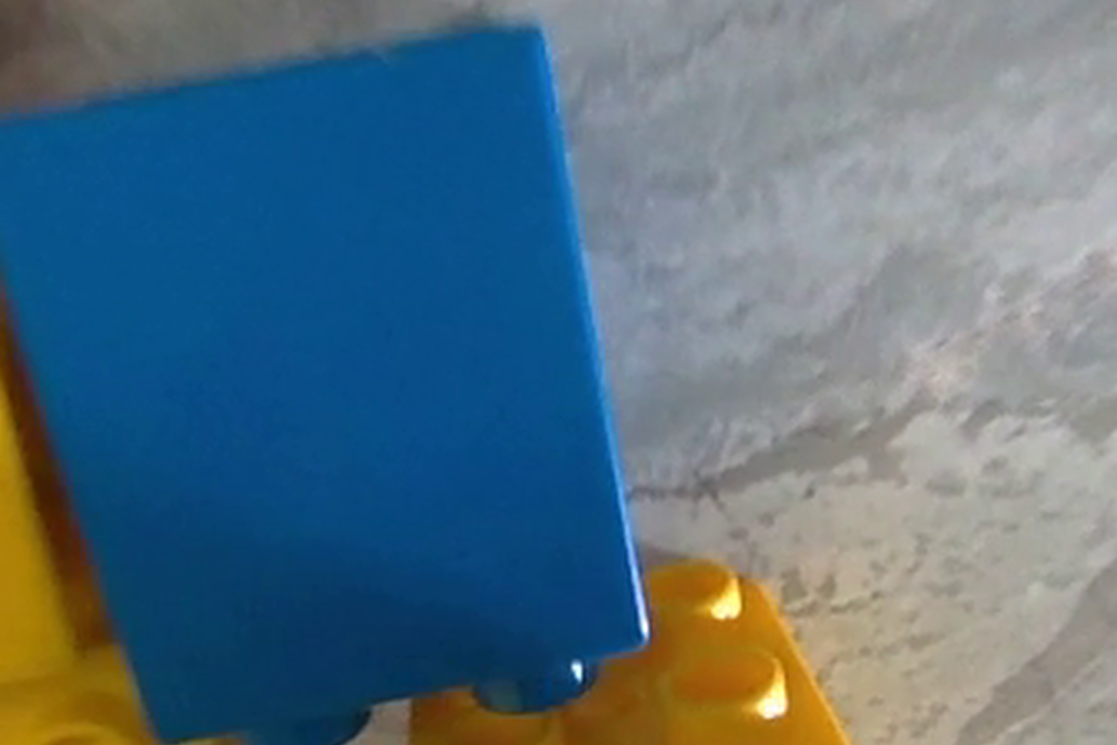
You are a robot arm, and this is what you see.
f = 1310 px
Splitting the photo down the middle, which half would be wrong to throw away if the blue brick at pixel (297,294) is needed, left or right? left
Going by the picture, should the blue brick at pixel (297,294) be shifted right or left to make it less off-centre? right
